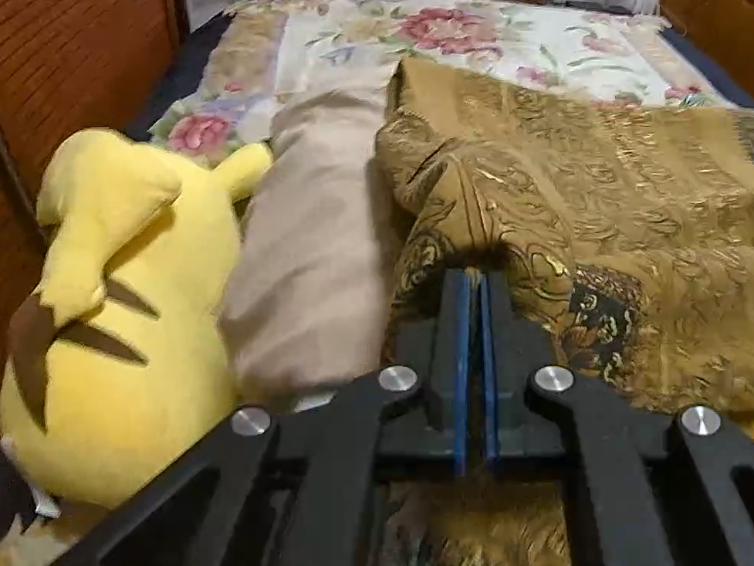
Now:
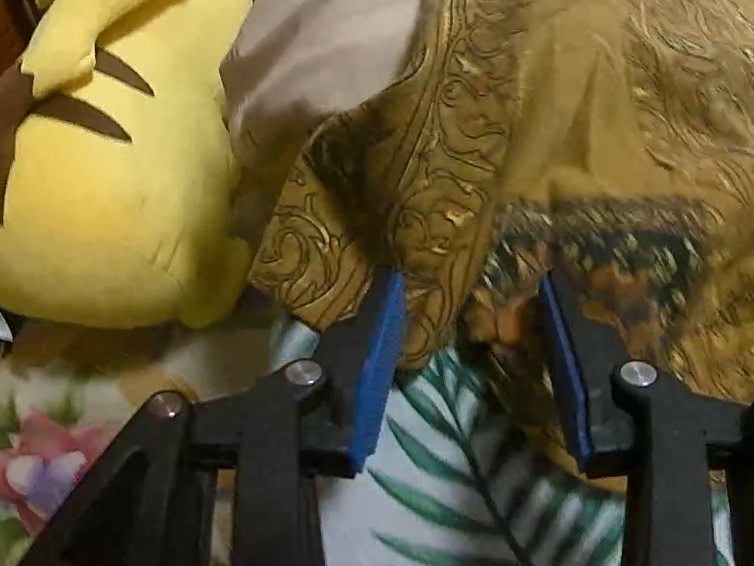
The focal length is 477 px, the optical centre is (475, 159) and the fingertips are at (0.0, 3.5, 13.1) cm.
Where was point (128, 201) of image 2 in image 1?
[153, 418]
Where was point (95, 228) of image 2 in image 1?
[126, 440]
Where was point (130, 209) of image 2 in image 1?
[155, 424]
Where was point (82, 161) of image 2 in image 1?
[109, 385]
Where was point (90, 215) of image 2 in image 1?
[121, 429]
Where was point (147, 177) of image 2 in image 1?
[165, 395]
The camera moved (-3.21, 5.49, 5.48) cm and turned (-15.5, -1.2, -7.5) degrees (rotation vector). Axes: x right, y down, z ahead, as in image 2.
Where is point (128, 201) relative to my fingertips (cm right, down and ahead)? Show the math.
In image 1: (153, 418)
Lens distortion: too large to triangulate
Depth by eye ≈ 23.4 cm
Right of the camera ≈ -21.3 cm
Down from the camera ≈ 2.5 cm
Offset = (right, down, depth) - fingertips = (-21.3, 2.5, 23.4) - (0.0, 3.5, 13.1) = (-21.3, -1.0, 10.3) cm
If I closed now, would that point be between the fingertips? no
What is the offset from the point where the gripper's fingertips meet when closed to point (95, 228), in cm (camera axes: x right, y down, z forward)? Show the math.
In image 1: (126, 440)
Lens distortion: too large to triangulate
Depth by eye ≈ 21.1 cm
Right of the camera ≈ -22.3 cm
Down from the camera ≈ 4.1 cm
Offset = (right, down, depth) - fingertips = (-22.3, 4.1, 21.1) - (0.0, 3.5, 13.1) = (-22.3, 0.6, 8.0) cm
If I closed now, would that point be between the fingertips? no
